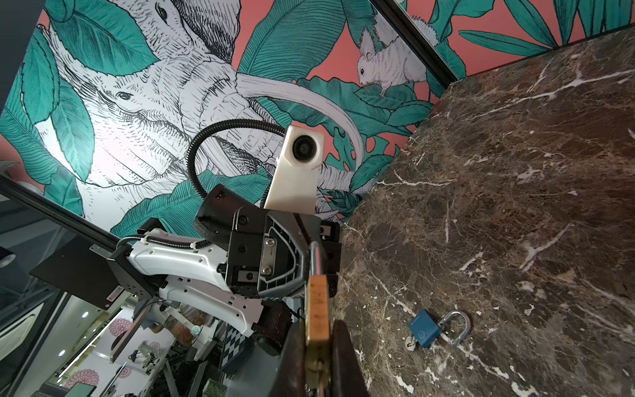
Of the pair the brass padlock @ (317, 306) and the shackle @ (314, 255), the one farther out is the shackle.
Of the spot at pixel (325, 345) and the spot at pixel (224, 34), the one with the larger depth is the spot at pixel (224, 34).
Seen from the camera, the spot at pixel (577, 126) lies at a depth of 30.6 centimeters.
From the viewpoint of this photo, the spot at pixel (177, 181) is 68.7 centimeters away.
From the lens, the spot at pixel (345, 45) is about 65.1 centimeters away.
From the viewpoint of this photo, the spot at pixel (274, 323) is 46.3 centimeters away.
